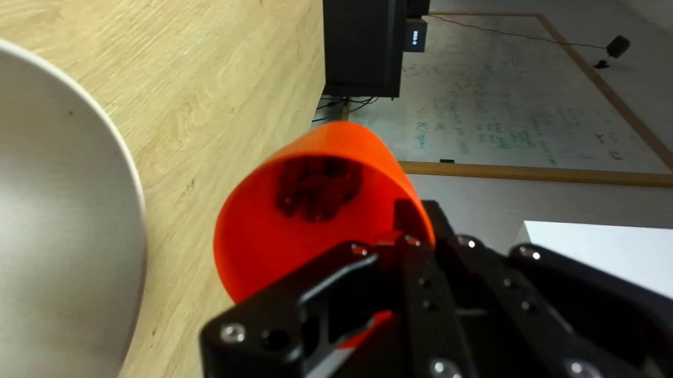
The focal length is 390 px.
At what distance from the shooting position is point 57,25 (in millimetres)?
224

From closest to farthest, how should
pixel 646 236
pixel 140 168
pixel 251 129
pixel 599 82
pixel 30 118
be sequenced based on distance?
pixel 30 118 < pixel 140 168 < pixel 251 129 < pixel 646 236 < pixel 599 82

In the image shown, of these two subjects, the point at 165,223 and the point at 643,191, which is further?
the point at 643,191

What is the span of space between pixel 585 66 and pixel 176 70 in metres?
2.147

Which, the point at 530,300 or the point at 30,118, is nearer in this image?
the point at 530,300

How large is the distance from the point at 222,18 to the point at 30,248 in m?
0.367

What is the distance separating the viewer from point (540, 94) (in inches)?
69.69

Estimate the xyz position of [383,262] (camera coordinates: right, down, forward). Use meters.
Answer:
(0.014, 0.023, 0.124)

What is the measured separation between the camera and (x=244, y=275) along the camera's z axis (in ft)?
0.541

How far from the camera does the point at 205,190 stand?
426 mm

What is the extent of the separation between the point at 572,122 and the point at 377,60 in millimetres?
896

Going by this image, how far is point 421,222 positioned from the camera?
0.463 ft

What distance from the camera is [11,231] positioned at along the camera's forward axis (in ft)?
0.542

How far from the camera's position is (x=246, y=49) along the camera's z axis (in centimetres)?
54.2

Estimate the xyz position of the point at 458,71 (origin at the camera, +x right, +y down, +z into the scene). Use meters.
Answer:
(0.612, -0.612, 1.982)

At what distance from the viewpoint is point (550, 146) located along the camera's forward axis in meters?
1.475

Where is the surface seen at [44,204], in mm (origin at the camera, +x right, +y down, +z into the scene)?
(-127, 6, 167)

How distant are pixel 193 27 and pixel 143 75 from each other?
0.351 feet

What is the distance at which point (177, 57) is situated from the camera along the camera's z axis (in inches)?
14.16

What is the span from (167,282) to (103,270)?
19.0cm

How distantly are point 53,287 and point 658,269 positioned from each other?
2.469ft

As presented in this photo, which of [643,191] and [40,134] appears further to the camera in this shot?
[643,191]

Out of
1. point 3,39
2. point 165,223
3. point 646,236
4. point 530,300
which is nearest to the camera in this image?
point 530,300
